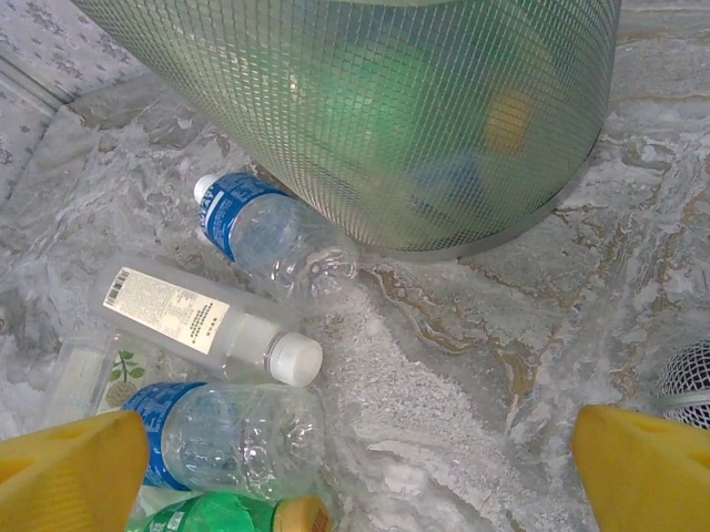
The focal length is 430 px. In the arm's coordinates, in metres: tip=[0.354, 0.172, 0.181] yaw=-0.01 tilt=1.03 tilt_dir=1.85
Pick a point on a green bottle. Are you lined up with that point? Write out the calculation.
Green bottle: pixel (213, 512)
Spot straight below the gripper: (499, 475)
Gap right in the picture: about -0.144 m
Gap up in the picture: about -0.014 m
Picture right, in the arm's axes = (cos(yaw), sin(yaw)) = (cos(-0.01), sin(-0.01)) = (1.000, -0.010)
Picture up, in the arm's axes = (-sin(yaw), cos(yaw)) = (0.010, 1.000)
Move = gap right * picture right + gap up * picture up = -0.144 * (1.000, -0.010) + (-0.014) * (0.010, 1.000) = (-0.144, -0.013) m
New position = tip + move = (0.354, 0.172) + (-0.144, -0.013) = (0.210, 0.159) m
Distance to move = sqrt((-0.144)^2 + (-0.013)^2) = 0.145 m
Lined up (within 0.02 m)? 0.145 >= 0.02, so no
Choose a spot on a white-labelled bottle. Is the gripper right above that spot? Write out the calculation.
White-labelled bottle: pixel (225, 329)
Spot straight below the gripper: (499, 475)
Gap right in the picture: about -0.136 m
Gap up in the picture: about 0.082 m
Picture right, in the arm's axes = (cos(yaw), sin(yaw)) = (cos(-0.01), sin(-0.01)) = (1.000, -0.010)
Picture up, in the arm's axes = (-sin(yaw), cos(yaw)) = (0.010, 1.000)
Move = gap right * picture right + gap up * picture up = -0.136 * (1.000, -0.010) + 0.082 * (0.010, 1.000) = (-0.135, 0.083) m
New position = tip + move = (0.354, 0.172) + (-0.135, 0.083) = (0.219, 0.255) m
Distance to move = sqrt((-0.135)^2 + 0.083^2) = 0.158 m
Lined up (within 0.02 m)? 0.158 >= 0.02, so no
